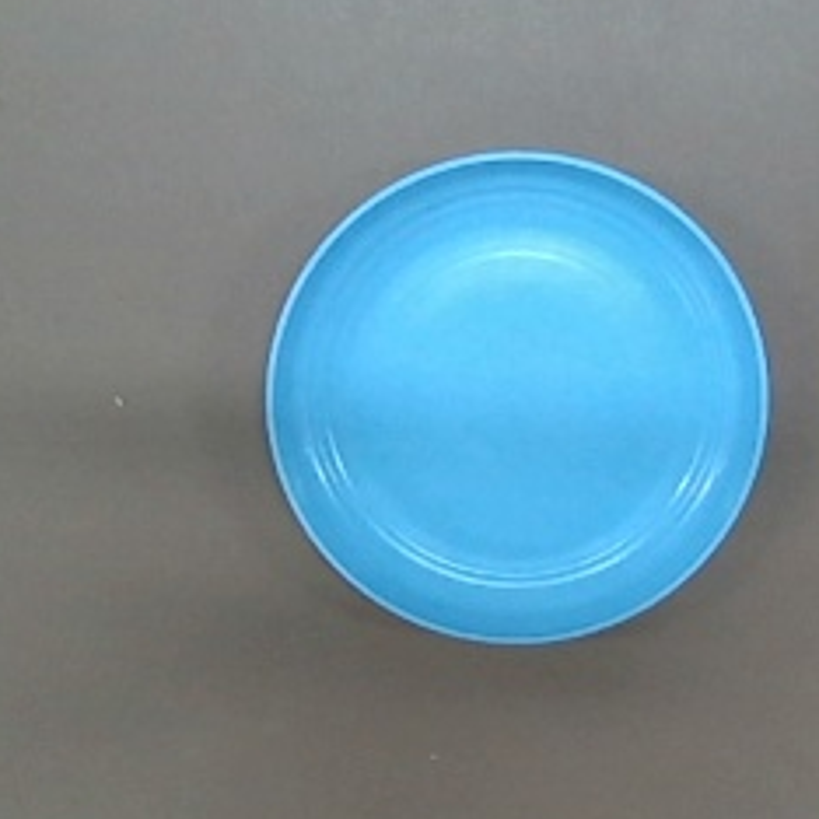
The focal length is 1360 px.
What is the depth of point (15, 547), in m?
0.569
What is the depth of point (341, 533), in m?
0.549
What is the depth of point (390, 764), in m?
0.593
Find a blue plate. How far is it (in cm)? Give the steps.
Location: (523, 358)
Edge pixels: (267, 399), (768, 399)
Apparent span = 768 − 267 = 501 px
Real span ≈ 19.8 cm
Distance = focal length × real span / apparent span = 1360 × 19.8 / 501 = 53.7 cm
